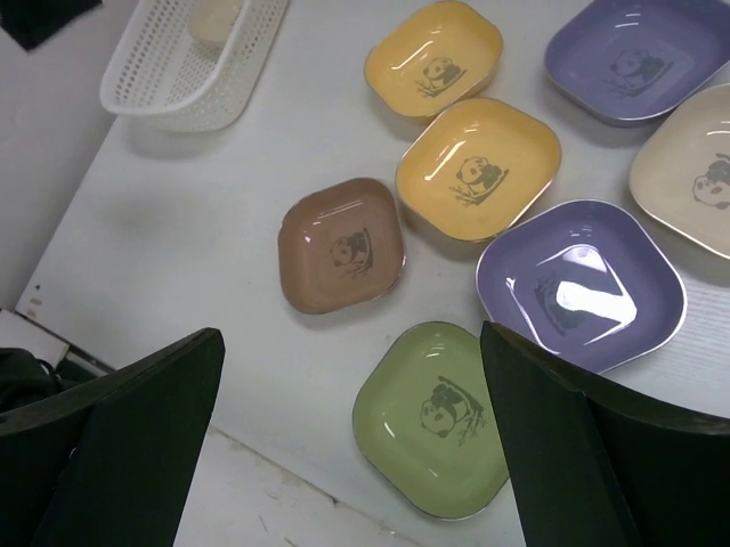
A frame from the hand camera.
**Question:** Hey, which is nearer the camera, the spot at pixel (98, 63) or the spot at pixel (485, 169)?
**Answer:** The spot at pixel (485, 169)

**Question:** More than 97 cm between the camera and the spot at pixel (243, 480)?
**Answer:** No

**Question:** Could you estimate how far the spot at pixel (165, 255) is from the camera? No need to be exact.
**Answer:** Around 62 cm

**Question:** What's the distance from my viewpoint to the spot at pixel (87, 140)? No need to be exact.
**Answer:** Around 78 cm

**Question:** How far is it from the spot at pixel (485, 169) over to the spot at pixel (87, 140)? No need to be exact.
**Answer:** Around 70 cm

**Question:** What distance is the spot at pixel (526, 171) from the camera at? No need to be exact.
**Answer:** Around 45 cm

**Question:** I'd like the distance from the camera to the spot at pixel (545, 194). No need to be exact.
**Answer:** Around 44 cm

